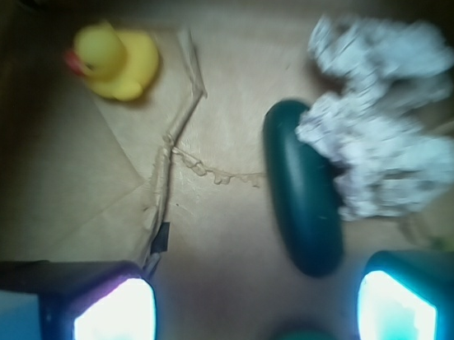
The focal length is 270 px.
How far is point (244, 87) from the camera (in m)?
0.122
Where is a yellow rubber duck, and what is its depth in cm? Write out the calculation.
Position in the image: (117, 60)
Endpoints: (74, 39), (152, 78)
Apparent span = √((152 − 74)² + (78 − 39)²) = 87 px
Actual span ≈ 3.3 cm
Depth = focal length × actual span ÷ apparent span = 270 × 3.3 ÷ 87 = 10.2 cm
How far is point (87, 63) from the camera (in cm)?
10.0
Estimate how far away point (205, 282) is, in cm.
11.9
